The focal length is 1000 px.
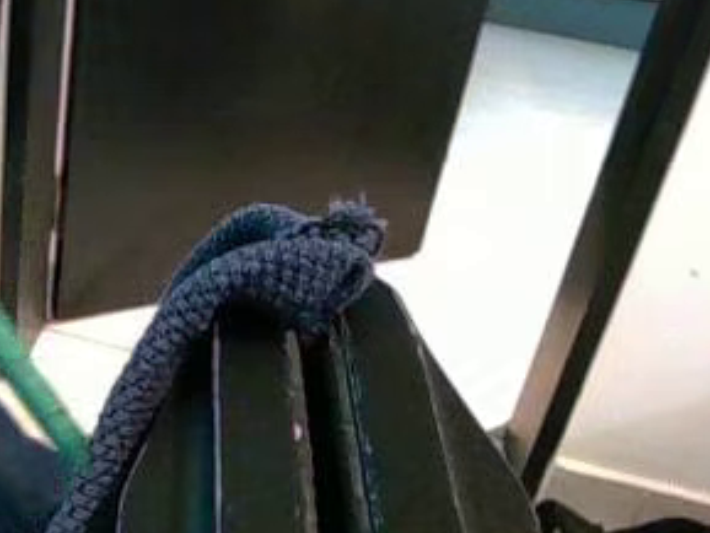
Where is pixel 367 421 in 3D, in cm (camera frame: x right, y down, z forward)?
(0.1, 1.2, 8.0)

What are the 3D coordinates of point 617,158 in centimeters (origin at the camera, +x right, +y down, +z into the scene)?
(32.0, -13.9, 126.6)

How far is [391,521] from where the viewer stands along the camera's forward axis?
0.073m

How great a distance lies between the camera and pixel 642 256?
1234 millimetres

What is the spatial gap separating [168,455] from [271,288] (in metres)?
0.016

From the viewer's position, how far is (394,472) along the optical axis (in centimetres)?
7.6

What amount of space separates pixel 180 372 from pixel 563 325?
4.253ft

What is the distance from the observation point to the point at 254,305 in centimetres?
8.3

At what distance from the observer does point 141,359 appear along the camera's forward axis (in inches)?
3.33

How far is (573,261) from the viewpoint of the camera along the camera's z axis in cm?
135.8

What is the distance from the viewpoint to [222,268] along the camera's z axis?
81 mm

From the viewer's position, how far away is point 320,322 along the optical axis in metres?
0.086

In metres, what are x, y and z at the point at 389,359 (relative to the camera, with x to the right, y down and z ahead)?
(0.003, 0.007, 0.085)

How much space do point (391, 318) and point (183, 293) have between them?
20 mm

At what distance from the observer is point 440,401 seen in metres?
0.083
